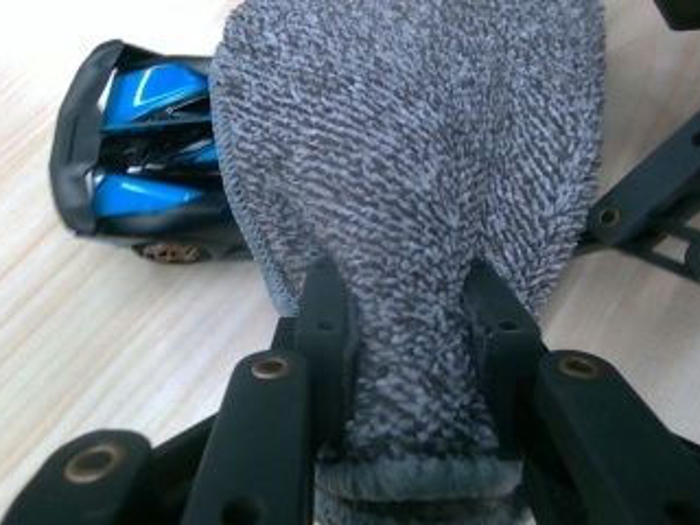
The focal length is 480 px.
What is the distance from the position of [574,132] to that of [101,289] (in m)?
0.152

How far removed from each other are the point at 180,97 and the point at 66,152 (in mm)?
38

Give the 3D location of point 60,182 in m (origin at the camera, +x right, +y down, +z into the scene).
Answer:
(-0.086, -0.024, 0.141)

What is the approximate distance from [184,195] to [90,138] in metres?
0.037

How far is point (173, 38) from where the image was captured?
196mm

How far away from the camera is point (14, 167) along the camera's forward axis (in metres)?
0.182

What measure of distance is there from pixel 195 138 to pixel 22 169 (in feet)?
0.280

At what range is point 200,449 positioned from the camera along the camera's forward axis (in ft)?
0.225

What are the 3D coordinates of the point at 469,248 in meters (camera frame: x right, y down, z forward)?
(0.023, -0.003, 0.093)

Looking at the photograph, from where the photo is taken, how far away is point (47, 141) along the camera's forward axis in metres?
0.185

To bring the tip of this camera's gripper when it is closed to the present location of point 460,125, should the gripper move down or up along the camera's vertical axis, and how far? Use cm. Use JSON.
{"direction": "up", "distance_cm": 3.6}

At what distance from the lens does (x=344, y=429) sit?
7.7 centimetres

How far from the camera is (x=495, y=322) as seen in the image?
0.076 metres

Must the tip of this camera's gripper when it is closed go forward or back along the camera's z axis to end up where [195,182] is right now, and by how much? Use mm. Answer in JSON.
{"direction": "forward", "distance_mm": 29}

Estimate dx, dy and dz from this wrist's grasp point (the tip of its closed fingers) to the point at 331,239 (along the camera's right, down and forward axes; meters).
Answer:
(-0.013, -0.012, -0.019)

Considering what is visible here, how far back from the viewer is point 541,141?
0.099 meters

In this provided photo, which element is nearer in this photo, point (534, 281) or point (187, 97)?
point (534, 281)

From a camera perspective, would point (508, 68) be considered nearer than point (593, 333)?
Yes

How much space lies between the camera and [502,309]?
79 mm

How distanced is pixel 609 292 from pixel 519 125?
3.08 inches

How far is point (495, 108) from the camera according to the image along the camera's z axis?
0.103m

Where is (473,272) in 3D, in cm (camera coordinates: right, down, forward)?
(2.4, 0.2, 9.1)

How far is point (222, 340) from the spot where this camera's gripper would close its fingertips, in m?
0.069

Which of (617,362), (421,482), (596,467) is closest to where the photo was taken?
(596,467)

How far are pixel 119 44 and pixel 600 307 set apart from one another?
0.177 meters

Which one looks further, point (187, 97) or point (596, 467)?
point (187, 97)

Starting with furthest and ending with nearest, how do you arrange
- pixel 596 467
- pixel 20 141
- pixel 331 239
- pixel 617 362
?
pixel 20 141, pixel 617 362, pixel 331 239, pixel 596 467
